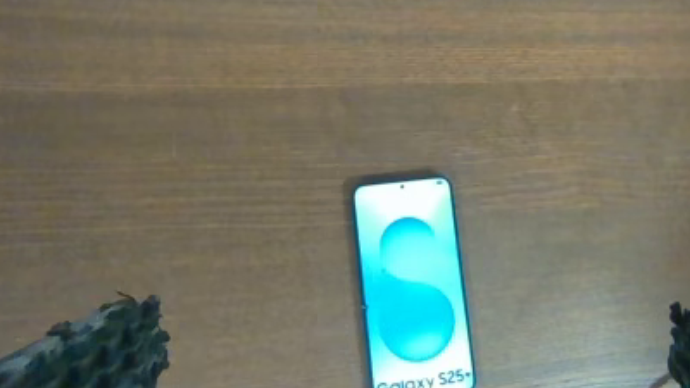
The lateral offset of the phone at column 406, row 225 from the gripper fingertips is 0.7 in to the left.
The camera is separated from the phone at column 406, row 225 by 16.3 in.
